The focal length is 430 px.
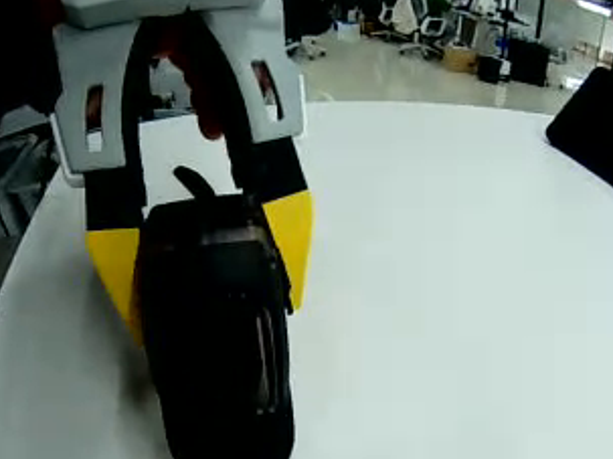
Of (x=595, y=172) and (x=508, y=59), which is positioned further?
(x=508, y=59)

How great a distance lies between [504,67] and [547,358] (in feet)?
16.23

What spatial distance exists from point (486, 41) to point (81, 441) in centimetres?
531.2

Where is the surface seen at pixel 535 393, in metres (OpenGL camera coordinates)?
(0.112, -0.071, -0.174)

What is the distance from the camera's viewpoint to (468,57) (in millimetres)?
4177

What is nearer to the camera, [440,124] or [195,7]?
[195,7]

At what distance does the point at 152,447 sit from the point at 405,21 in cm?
512.4

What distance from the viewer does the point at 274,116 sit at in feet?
0.56

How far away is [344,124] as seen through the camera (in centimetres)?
44.7

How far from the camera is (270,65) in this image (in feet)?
0.53

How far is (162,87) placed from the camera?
0.90m

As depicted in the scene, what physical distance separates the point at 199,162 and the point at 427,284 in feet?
0.73

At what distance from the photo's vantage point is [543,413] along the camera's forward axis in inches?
6.46

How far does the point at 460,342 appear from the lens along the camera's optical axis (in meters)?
0.20

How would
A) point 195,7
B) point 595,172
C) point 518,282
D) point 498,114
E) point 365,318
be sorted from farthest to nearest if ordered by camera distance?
point 498,114, point 595,172, point 518,282, point 365,318, point 195,7

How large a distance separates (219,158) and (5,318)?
8.85 inches

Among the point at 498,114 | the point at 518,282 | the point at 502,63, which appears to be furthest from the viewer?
the point at 502,63

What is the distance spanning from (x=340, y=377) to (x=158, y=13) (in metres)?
0.17

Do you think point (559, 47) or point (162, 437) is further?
point (559, 47)

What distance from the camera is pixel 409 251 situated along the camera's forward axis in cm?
26.1

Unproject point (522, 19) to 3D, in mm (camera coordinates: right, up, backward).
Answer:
(2797, 2792, -4532)

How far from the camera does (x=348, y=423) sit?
160mm

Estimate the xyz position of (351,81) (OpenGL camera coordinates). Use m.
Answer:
(0.385, 1.219, -3.383)
